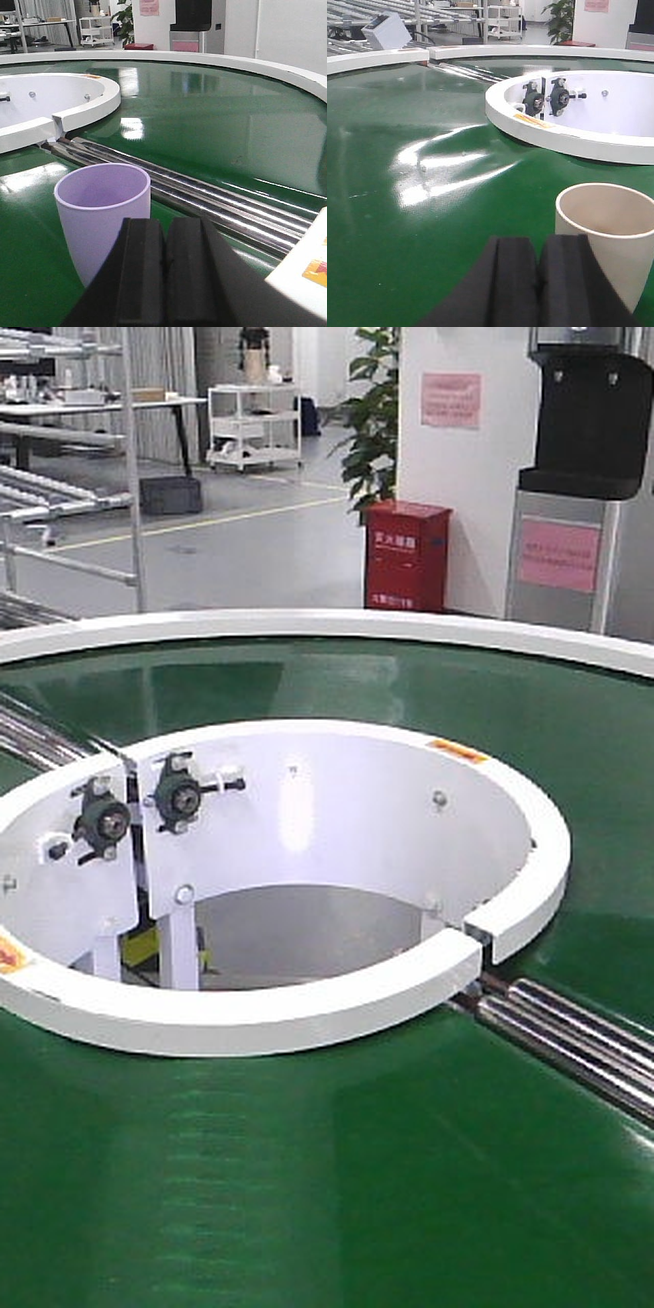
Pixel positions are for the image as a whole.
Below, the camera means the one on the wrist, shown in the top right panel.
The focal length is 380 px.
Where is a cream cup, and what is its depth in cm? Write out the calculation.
Location: (622, 254)
Endpoints: (575, 185), (651, 265)
Span in pixels = sqrt((651 - 575)^2 + (265 - 185)^2) = 110 px
True span ≈ 8.1 cm
Distance from the camera = focal length * true span / span in pixels = 380 * 8.1 / 110 = 28.0 cm
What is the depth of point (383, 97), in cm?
86.6
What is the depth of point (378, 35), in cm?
157.1
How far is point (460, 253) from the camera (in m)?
0.373
